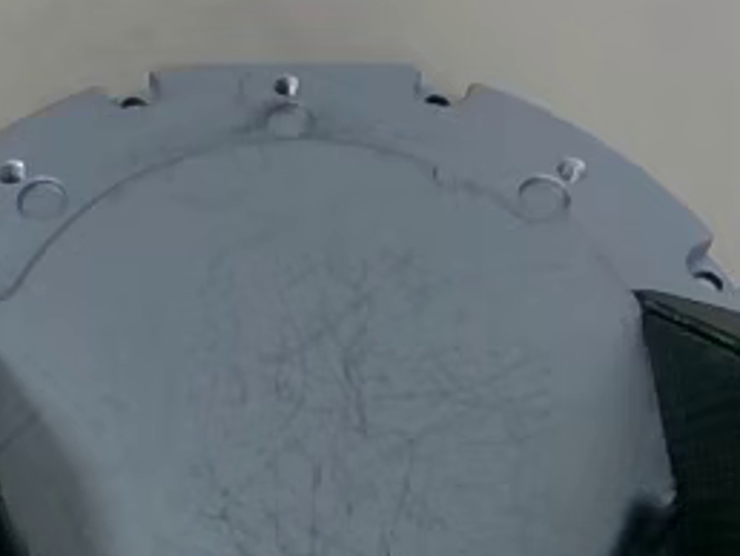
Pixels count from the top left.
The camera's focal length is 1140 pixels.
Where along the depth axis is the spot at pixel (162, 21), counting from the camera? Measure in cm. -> I'd say 17.5cm.
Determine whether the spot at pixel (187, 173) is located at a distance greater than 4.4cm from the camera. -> yes
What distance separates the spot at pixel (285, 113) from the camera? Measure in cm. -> Roughly 11.2cm.
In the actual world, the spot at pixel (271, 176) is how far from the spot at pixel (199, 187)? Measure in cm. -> Somewhere around 0.7cm.
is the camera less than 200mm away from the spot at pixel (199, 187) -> yes
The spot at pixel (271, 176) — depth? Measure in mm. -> The camera is 103mm from the spot at pixel (271, 176).
